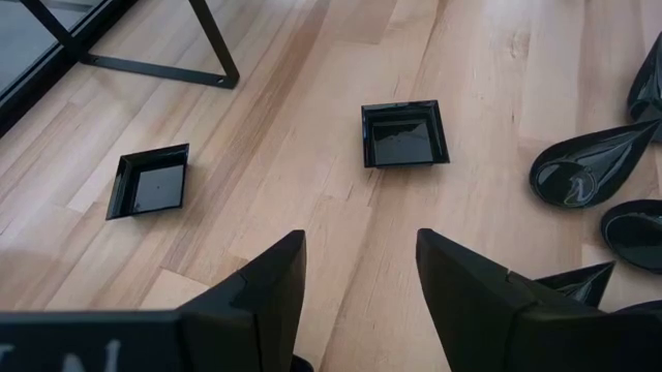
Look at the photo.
<question>left or right to line up w/ the square plate at pixel [150, 177]?</question>
<answer>left</answer>
<question>I need the approach-axis distance from the fingertips to the square plate at pixel [150, 177]. (in centimeters)</question>
<answer>17.6</answer>
